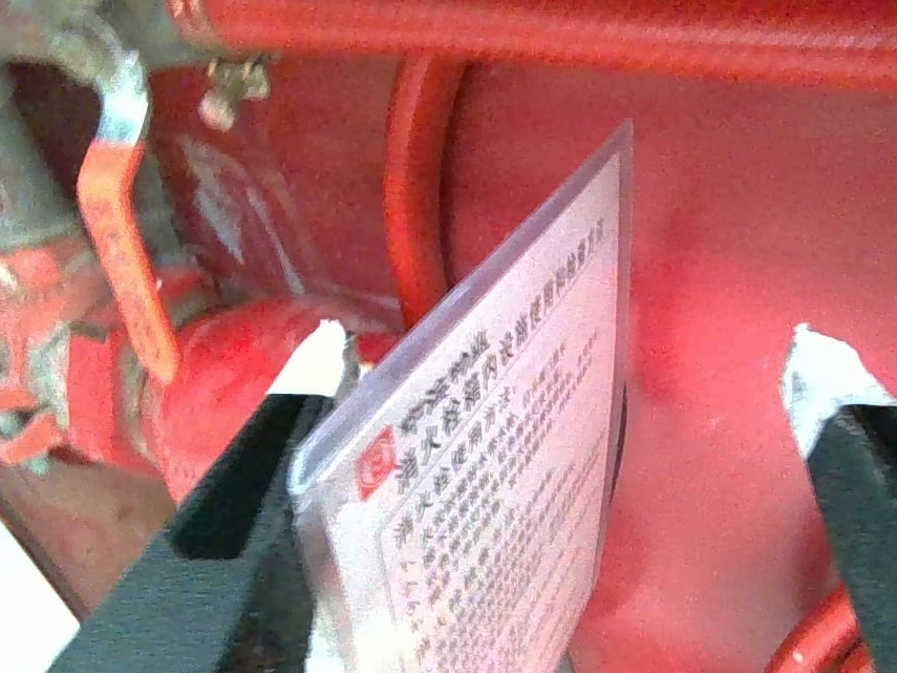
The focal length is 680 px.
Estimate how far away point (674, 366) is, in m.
0.27
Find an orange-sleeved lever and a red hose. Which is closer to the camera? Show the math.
Orange-sleeved lever: pixel (113, 159), depth ≈ 17.8 cm
Red hose: pixel (430, 75), depth ≈ 21.7 cm
Compare the depths: 17.8 < 21.7
Answer: orange-sleeved lever
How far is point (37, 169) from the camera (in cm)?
26.3
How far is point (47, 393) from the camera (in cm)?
28.1
